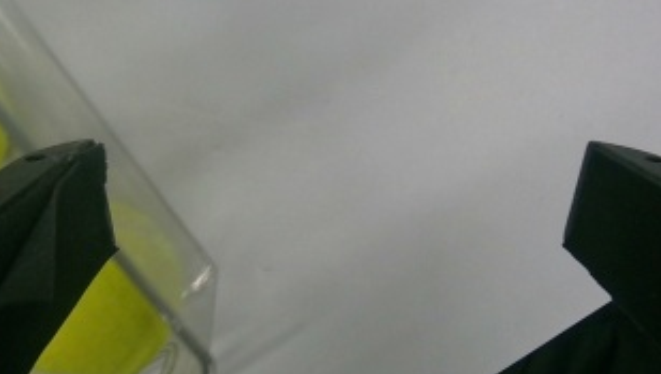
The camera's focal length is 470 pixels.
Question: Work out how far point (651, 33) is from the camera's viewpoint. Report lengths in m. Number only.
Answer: 0.211

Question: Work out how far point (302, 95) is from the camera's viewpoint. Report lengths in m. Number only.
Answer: 0.190

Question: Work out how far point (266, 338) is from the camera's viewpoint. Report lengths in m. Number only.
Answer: 0.209

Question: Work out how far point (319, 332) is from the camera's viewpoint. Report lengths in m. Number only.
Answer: 0.213

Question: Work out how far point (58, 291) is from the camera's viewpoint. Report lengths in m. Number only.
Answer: 0.072

